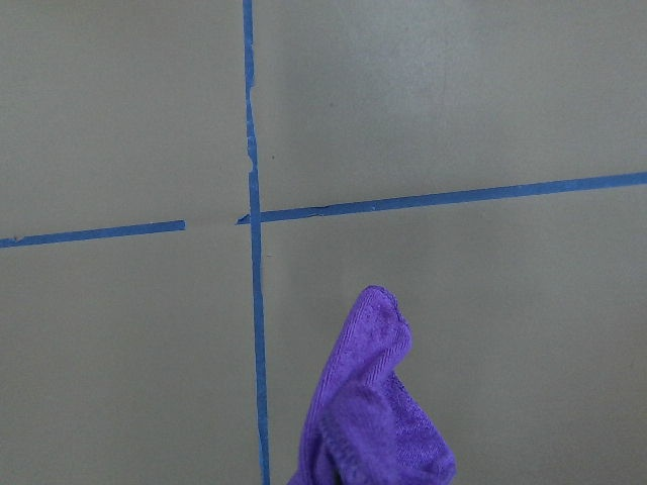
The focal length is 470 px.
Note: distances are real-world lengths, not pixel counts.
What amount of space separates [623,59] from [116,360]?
0.535 metres

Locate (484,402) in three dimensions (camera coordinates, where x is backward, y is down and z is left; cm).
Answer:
(-38.8, 13.4, -13.3)

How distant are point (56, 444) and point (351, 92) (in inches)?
17.55

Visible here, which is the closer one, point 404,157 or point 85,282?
point 404,157

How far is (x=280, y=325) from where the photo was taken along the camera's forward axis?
0.427m

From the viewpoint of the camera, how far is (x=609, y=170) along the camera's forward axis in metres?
0.390

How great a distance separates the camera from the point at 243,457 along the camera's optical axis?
16.52 inches

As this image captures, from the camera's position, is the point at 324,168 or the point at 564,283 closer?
the point at 564,283

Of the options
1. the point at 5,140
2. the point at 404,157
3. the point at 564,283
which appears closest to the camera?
the point at 564,283

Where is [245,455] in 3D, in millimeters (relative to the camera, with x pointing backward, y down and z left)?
(-420, 193, 72)

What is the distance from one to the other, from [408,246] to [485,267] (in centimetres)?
6.7

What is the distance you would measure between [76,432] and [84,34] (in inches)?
16.25

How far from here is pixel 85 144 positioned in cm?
48.7

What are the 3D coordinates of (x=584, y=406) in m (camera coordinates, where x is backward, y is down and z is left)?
(-0.374, 0.133, -0.208)

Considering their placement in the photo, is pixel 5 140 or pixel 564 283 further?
pixel 5 140

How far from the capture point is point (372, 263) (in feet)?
1.373

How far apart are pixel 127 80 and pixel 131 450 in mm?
368

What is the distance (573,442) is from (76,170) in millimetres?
526

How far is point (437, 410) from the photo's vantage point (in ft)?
1.292

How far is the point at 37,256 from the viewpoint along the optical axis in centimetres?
48.4

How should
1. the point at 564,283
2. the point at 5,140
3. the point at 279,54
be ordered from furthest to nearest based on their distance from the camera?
1. the point at 5,140
2. the point at 279,54
3. the point at 564,283

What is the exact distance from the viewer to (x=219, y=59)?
469 mm

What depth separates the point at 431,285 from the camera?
1.335 ft
